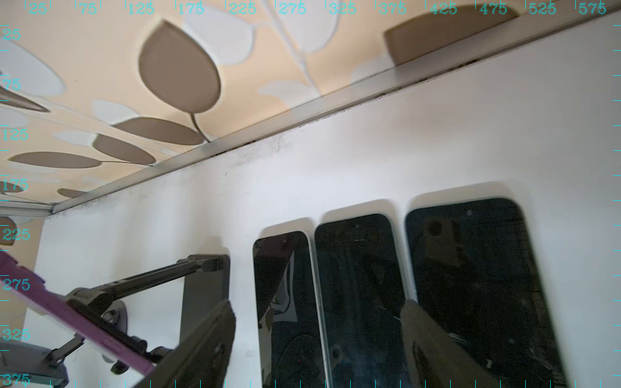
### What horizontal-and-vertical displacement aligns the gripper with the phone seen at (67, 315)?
161 mm left and 45 mm down.

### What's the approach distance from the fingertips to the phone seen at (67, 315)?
31 mm.

